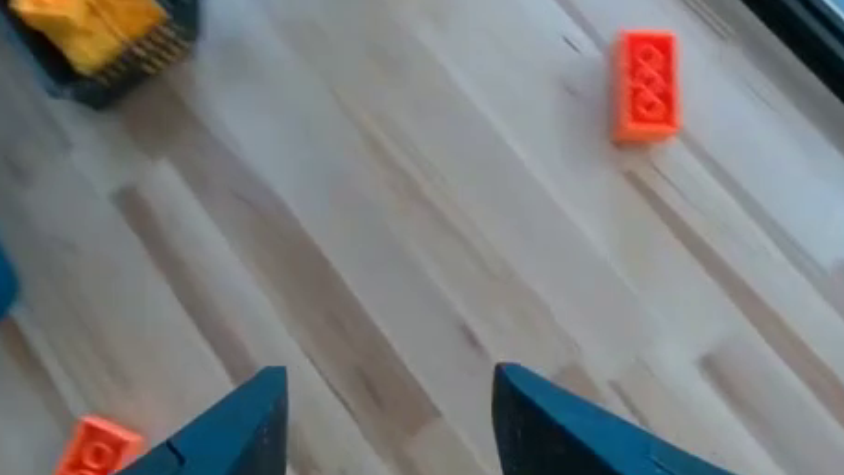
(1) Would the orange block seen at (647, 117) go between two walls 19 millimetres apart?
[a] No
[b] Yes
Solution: [a] No
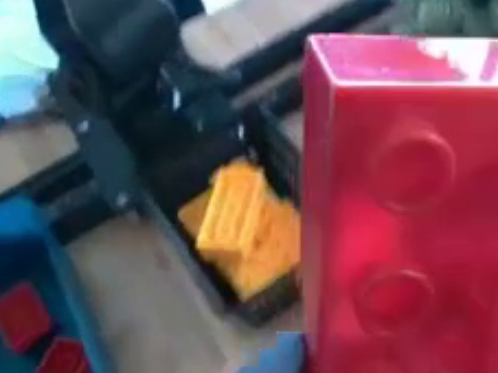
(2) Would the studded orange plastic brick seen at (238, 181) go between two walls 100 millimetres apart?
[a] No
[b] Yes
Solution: [b] Yes
